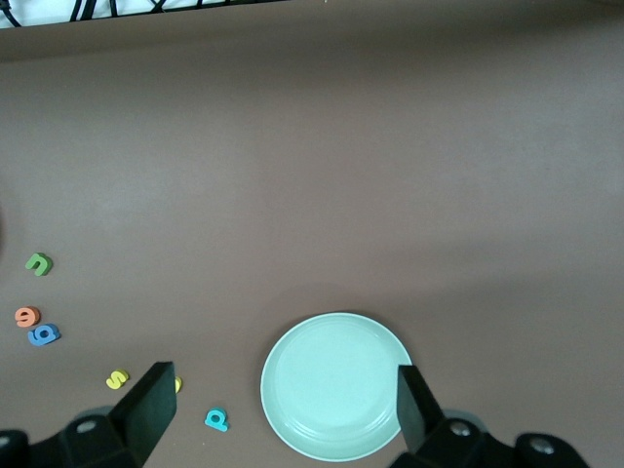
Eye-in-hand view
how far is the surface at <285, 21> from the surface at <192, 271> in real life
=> ~33.9 centimetres
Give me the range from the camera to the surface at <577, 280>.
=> Depth: 50.1 centimetres.
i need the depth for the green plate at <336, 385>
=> Around 50.0 centimetres.
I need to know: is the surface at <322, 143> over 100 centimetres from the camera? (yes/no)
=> no
